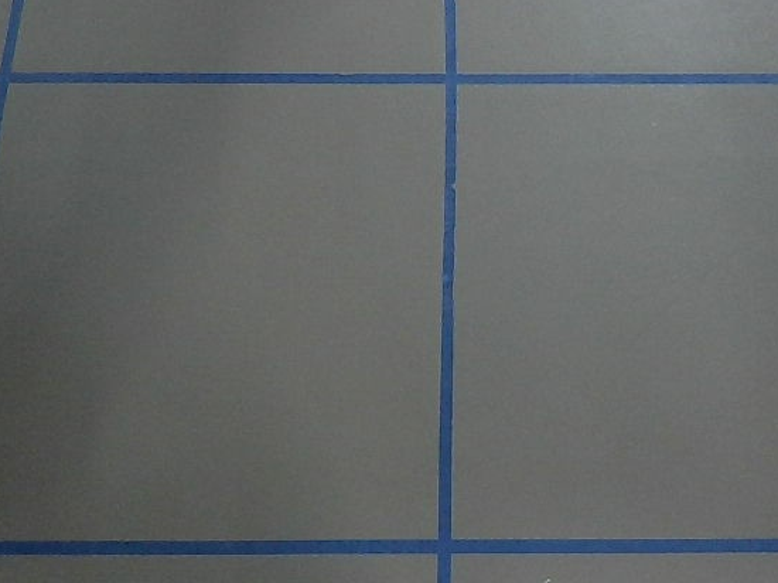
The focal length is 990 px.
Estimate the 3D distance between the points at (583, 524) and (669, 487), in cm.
7.4
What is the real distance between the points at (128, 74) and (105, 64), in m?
0.023
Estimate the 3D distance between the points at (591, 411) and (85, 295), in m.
0.429
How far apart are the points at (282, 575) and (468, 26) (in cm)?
49.9
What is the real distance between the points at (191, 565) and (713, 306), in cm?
46.3
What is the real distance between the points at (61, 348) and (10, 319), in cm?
5.2
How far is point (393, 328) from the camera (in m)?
0.815
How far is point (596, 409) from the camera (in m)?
0.796
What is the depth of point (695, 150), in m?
0.881
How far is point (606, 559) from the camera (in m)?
0.757
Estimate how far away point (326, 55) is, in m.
0.909
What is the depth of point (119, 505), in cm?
76.6
